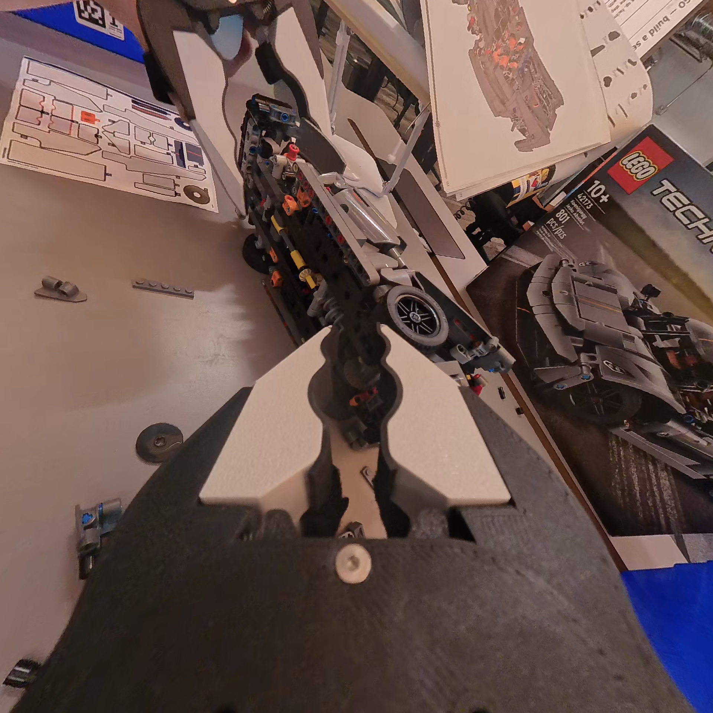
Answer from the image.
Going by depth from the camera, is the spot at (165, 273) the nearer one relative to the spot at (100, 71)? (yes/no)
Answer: Yes.
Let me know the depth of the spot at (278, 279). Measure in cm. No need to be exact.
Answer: 25 cm.
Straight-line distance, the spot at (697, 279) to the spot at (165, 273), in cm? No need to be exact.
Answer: 49 cm.
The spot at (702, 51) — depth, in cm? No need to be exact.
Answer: 481 cm.
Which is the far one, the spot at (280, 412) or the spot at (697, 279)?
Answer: The spot at (697, 279).
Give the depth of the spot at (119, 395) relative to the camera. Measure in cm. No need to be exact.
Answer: 19 cm.
